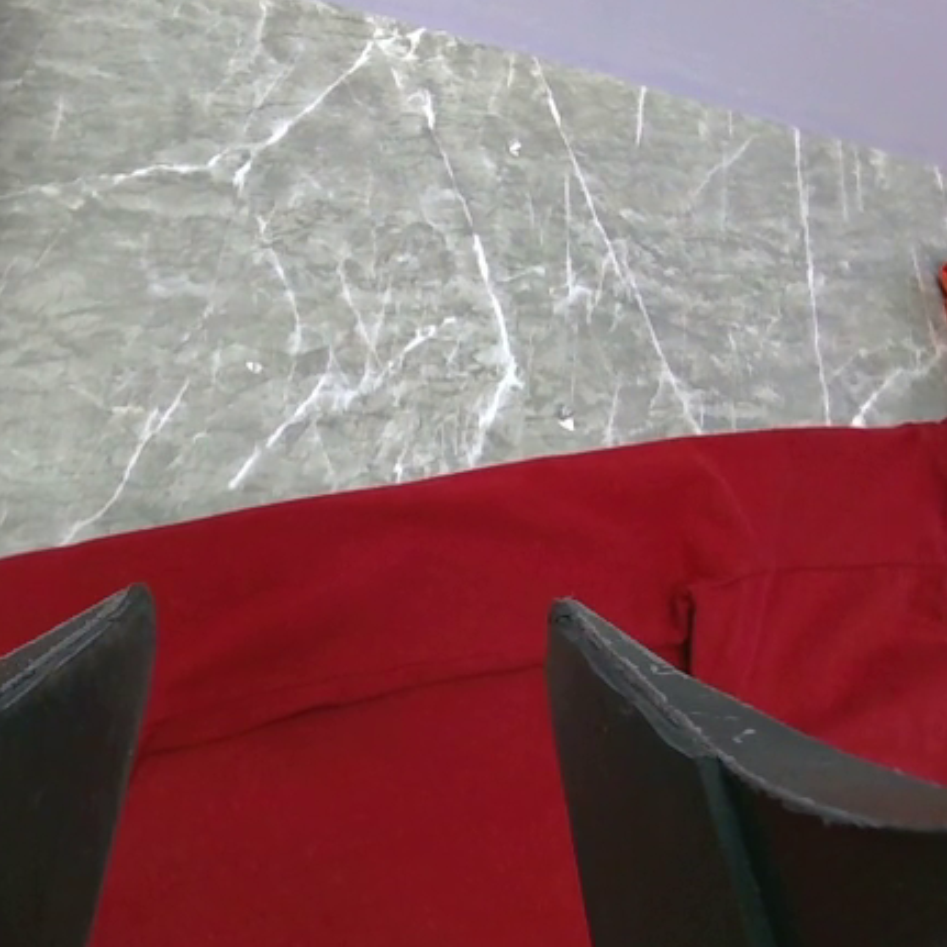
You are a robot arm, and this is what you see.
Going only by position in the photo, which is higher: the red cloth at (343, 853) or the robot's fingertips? the robot's fingertips
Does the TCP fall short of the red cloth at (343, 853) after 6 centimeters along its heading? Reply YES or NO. NO
